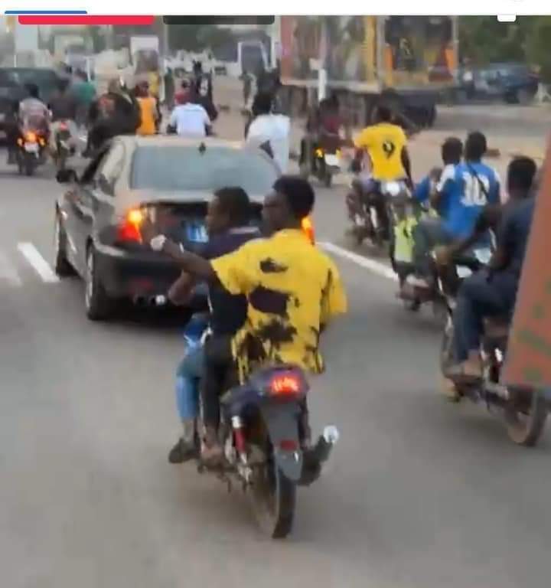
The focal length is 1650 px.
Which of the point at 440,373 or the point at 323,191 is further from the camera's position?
the point at 323,191

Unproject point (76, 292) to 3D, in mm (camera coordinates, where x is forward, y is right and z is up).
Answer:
(14797, -1782, 17)

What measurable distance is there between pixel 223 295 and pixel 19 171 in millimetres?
23023

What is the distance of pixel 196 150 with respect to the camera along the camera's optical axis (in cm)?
1326

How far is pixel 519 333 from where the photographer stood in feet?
14.2

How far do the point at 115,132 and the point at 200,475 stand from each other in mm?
14800

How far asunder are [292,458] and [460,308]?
304 centimetres

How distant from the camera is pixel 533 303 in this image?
4227mm

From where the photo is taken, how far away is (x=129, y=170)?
13.0 meters

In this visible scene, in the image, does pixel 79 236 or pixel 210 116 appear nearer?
pixel 79 236

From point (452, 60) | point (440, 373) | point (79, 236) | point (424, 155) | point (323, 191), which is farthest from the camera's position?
point (452, 60)

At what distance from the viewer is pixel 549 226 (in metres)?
4.22

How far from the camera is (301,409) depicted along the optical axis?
6.93m

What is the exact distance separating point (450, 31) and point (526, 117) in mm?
5689

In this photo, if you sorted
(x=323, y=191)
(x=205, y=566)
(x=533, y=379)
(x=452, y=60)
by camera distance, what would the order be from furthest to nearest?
1. (x=452, y=60)
2. (x=323, y=191)
3. (x=205, y=566)
4. (x=533, y=379)

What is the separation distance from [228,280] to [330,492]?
1.54 meters

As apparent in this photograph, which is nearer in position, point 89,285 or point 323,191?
point 89,285

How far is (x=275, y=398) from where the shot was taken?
22.4ft

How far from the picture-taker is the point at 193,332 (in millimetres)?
7746

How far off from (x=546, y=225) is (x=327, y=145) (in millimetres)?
22882

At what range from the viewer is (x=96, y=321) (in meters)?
13.1

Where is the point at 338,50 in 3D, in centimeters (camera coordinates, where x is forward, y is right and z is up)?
(4766, 182, 704)

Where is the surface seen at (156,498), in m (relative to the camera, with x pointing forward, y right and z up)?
(7.83, -0.57, -0.97)
